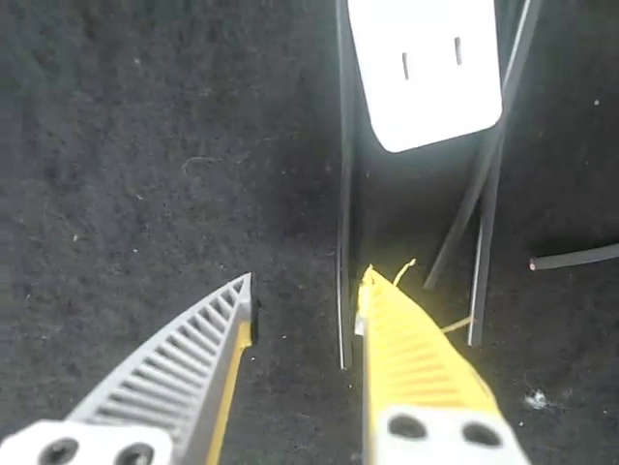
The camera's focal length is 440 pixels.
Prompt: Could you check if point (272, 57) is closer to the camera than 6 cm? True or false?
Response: false

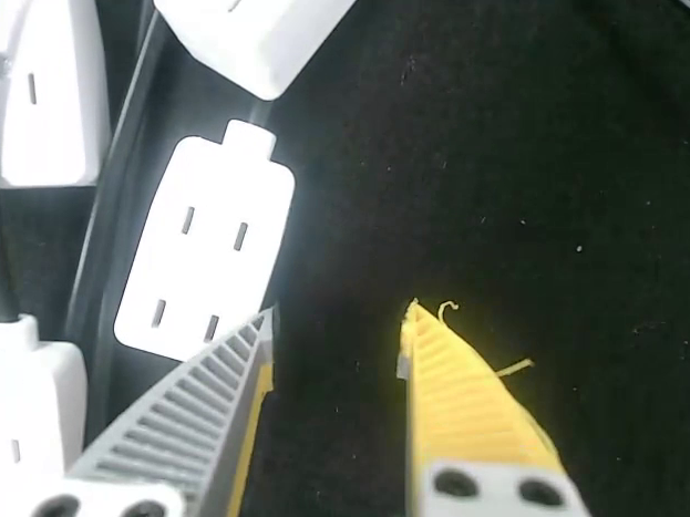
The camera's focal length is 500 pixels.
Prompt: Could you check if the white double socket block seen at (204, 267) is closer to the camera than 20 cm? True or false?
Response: true

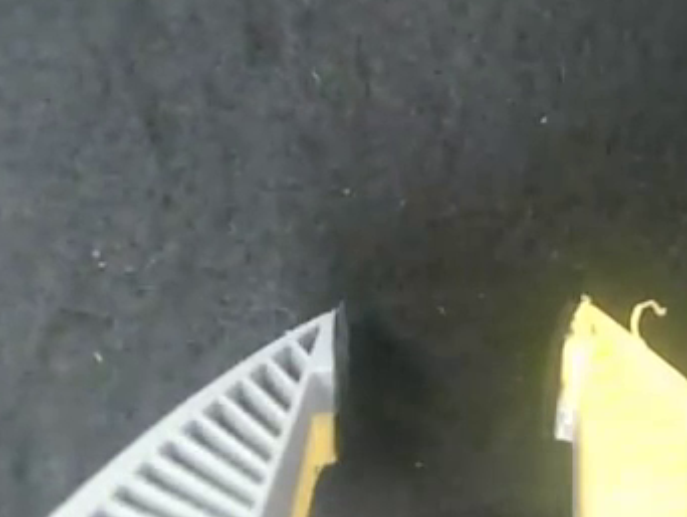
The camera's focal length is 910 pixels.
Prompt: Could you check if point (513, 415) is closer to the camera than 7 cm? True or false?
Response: false

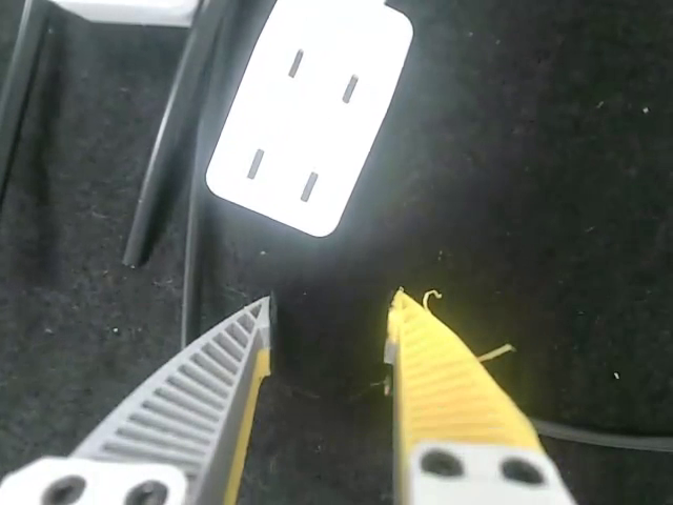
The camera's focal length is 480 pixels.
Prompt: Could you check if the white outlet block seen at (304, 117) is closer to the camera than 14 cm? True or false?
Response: true

